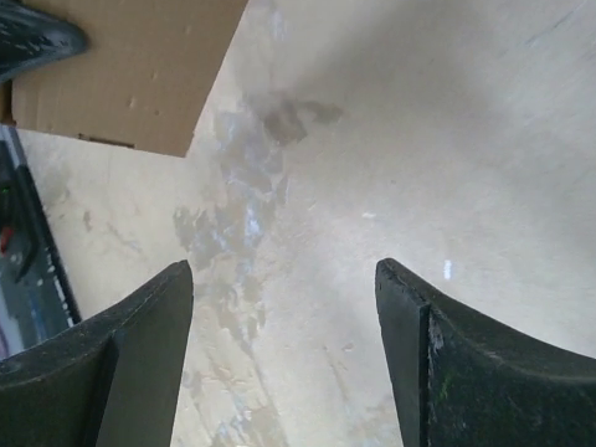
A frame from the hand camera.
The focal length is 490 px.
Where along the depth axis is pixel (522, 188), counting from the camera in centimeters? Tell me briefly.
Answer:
Estimated at 21.6 centimetres.
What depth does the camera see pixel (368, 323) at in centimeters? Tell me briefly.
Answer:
About 26.6 centimetres.
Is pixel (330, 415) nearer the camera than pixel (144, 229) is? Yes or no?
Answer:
yes
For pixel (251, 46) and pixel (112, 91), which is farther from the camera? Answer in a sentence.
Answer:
The more distant is pixel (251, 46).
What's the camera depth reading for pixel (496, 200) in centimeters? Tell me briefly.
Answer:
Maybe 22.4 centimetres.
